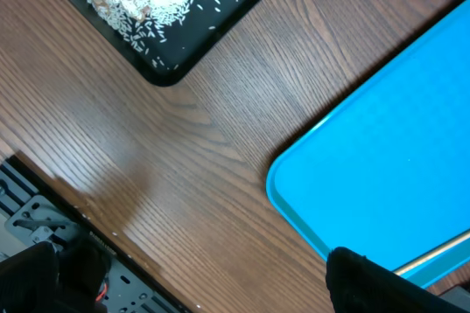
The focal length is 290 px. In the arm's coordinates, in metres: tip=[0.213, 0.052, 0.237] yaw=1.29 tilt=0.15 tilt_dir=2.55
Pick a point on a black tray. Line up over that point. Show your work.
Black tray: pixel (191, 39)
Going straight down, the gripper lands at: (184, 120)
Offset right in the picture: about 0.007 m
Offset up in the picture: about 0.087 m
Picture right, in the arm's axes = (cos(yaw), sin(yaw)) = (cos(1.29), sin(1.29)) = (0.277, 0.961)
Picture up, in the arm's axes = (-sin(yaw), cos(yaw)) = (-0.961, 0.277)
Move = offset right * picture right + offset up * picture up = 0.007 * (0.277, 0.961) + 0.087 * (-0.961, 0.277) = (-0.082, 0.031) m
Target = tip + move = (0.213, 0.052) + (-0.082, 0.031) = (0.131, 0.083) m
Distance to move = sqrt((-0.082)^2 + 0.031^2) = 0.088 m
Lined up before the move (within 0.02 m)? 0.088 >= 0.02, so no
